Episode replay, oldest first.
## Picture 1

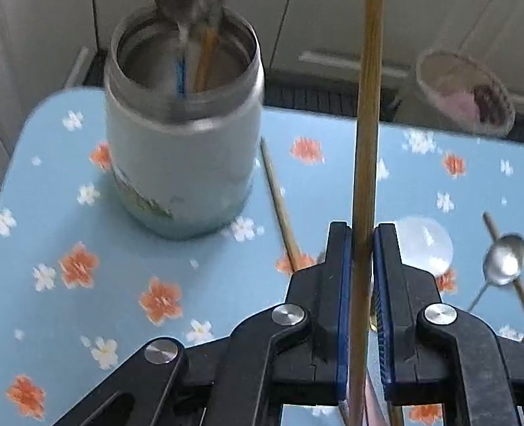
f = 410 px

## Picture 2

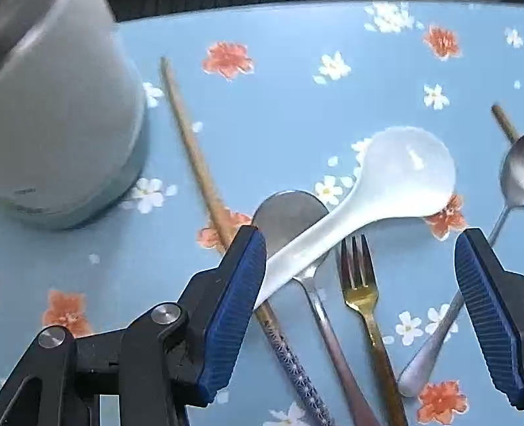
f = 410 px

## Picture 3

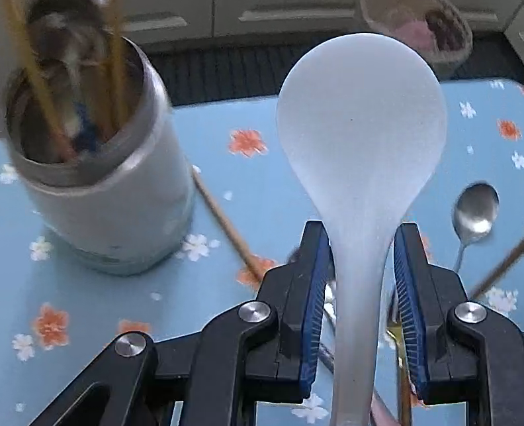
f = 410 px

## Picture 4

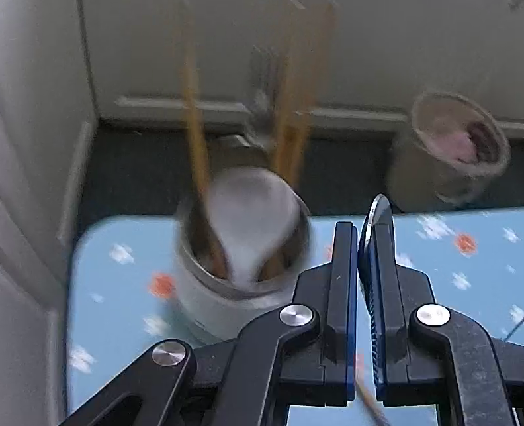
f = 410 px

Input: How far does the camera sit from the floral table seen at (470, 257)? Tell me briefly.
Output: Depth: 40.1 centimetres.
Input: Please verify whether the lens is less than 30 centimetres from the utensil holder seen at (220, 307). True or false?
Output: True
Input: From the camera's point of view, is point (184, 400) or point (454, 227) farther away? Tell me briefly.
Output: Probably point (454, 227).
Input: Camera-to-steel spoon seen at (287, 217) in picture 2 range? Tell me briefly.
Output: 18.9 centimetres.
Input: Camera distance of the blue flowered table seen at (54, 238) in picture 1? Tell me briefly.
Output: That's 27.3 centimetres.
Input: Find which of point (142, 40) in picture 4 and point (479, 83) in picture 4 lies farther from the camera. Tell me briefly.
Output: My answer is point (479, 83) in picture 4.
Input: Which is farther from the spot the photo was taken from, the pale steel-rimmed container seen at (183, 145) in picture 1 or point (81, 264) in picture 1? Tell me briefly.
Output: Point (81, 264) in picture 1, it's more distant.
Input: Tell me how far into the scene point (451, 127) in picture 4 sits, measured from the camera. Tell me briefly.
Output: Somewhere near 97.0 centimetres.
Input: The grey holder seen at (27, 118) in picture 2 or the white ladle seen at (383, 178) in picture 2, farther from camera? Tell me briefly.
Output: The white ladle, by depth.
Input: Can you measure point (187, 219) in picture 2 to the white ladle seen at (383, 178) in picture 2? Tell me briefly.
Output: Roughly 10.4 centimetres.
